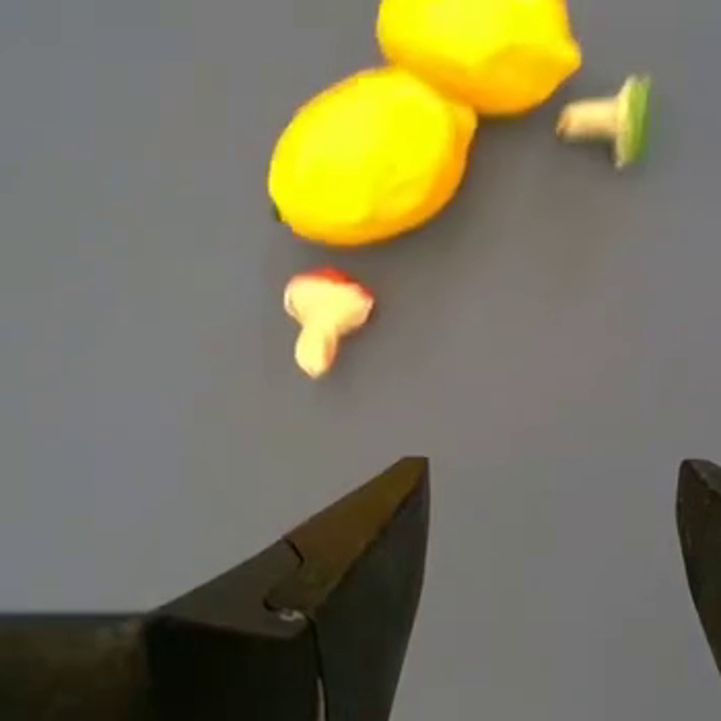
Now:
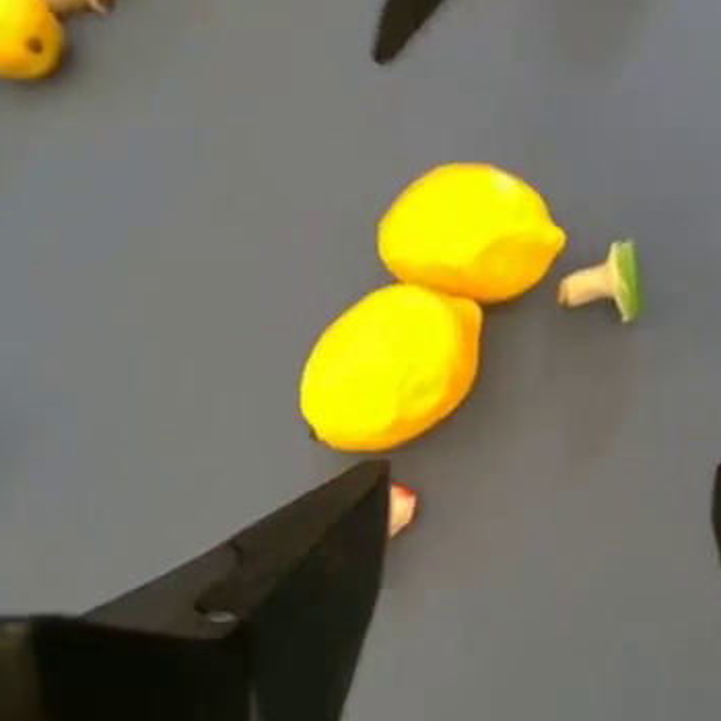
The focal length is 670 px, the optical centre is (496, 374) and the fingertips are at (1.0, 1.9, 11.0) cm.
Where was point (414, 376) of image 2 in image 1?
[395, 176]
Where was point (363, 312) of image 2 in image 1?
[350, 95]
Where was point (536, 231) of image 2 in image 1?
[551, 46]
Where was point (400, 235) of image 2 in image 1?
[403, 14]
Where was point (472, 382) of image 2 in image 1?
[454, 193]
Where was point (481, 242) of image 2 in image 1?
[490, 44]
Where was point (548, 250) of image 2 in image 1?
[560, 71]
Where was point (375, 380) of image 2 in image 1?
[353, 172]
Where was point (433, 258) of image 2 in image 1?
[436, 49]
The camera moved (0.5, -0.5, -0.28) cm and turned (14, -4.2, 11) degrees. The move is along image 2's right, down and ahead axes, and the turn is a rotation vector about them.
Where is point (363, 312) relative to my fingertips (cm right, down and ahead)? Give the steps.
Same point in image 1: (350, 95)
Lens distortion: small
With the camera's turn undone = (350, 95) rotated by (-14, 4.2, -11) degrees = (376, 300)
Shift in x = 376 - 363 = 13 px
Pixels from centre = 376 - 496 = -120 px
Depth = (focal length * move right - pixels from centre * move ahead) / shift = (670 * 0.5 - (-120) * (-0.28)) / 13 = (335 - 33.6) / 13 = 301.4 / 13 = 23.2 cm
Right of the camera = (x - centre x) * depth / focal length = (363 - 496) * 23.2 / 670 = -4.6 cm
Down from the camera = (y - centre y) * depth / focal length = (312 - 374) * 23.2 / 670 = -2.1 cm
Offset = (right, down, depth) - fingertips = (-4.6, -2.1, 23.2) - (1.0, 1.9, 11.0) = (-5.6, -4.0, 12.2) cm
Would closing now pinch that exact spot? no
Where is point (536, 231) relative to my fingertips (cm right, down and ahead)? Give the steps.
Same point in image 1: (551, 46)
Lens distortion: small
With the camera's turn undone = (551, 46) rotated by (-14, 4.2, -11) degrees = (550, 220)
Shift in x = 550 - 536 = 14 px
Pixels from centre = 550 - 496 = 54 px
Depth = (focal length * move right - pixels from centre * move ahead) / shift = (670 * 0.5 - 54 * (-0.28)) / 14 = (335 - (-15.12)) / 14 = 350.12 / 14 = 25.0 cm
Right of the camera = (x - centre x) * depth / focal length = (536 - 496) * 25.0 / 670 = 1.5 cm
Down from the camera = (y - centre y) * depth / focal length = (231 - 374) * 25.0 / 670 = -5.3 cm
Offset = (right, down, depth) - fingertips = (1.5, -5.3, 25.0) - (1.0, 1.9, 11.0) = (0.5, -7.2, 14.0) cm
Would closing now pinch that exact spot? no
